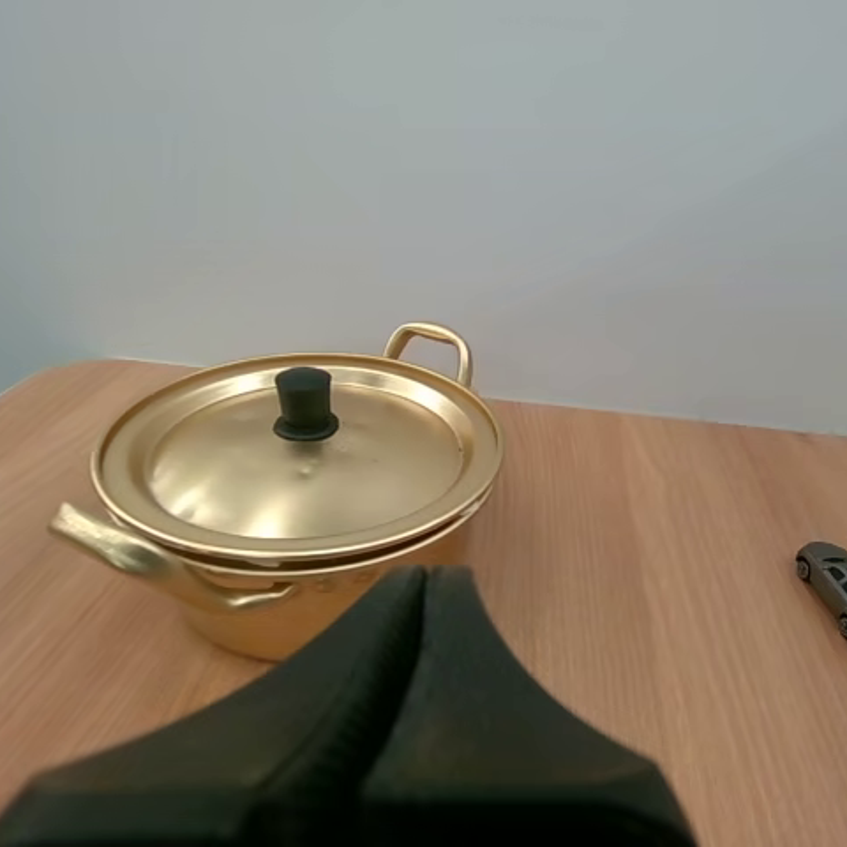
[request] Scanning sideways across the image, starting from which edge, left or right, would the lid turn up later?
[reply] right
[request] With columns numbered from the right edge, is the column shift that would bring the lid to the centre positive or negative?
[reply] negative
